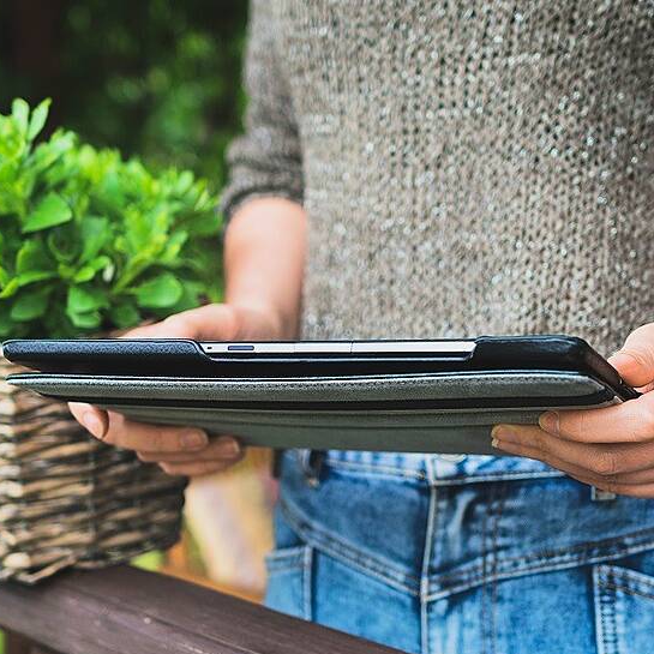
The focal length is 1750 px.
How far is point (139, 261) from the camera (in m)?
0.855
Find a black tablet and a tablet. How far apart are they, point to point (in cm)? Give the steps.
Black tablet: pixel (315, 357), depth: about 65.0 cm
Tablet: pixel (330, 389), depth: about 65.6 cm
Offset in the image plane: about 1.3 cm
Depth offset = 65.6 - 65.0 = 0.6 cm
Total distance = sqrt(offset in the image plane^2 + depth offset^2) = sqrt(1.3^2 + 0.6^2) = 1.4 cm
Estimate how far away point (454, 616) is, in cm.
82.5
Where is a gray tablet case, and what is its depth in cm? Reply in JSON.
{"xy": [337, 407], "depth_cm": 67.7}
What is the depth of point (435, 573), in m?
0.825
